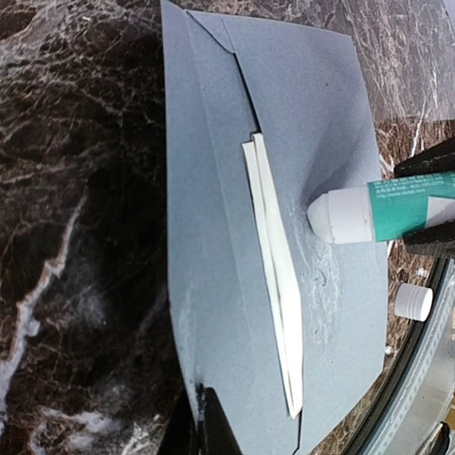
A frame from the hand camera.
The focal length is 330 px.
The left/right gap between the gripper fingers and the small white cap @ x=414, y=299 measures 147 millimeters right.
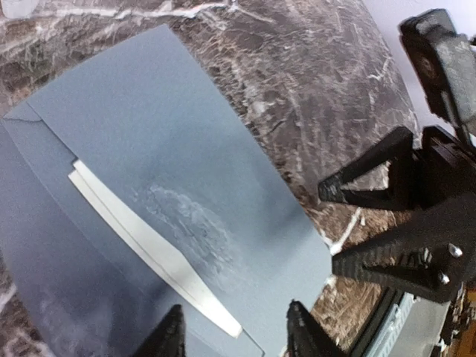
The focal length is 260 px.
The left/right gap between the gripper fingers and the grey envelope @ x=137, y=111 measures 51 millimeters left.
